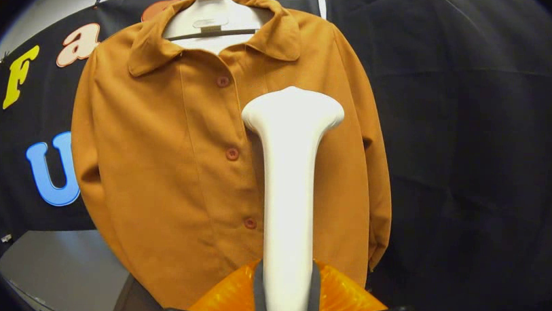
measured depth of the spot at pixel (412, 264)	24.3 inches.
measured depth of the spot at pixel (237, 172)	10.8 inches.
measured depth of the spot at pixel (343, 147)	11.9 inches.
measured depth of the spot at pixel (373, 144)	12.4 inches.
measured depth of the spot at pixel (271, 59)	10.9 inches.
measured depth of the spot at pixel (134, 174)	9.6 inches.
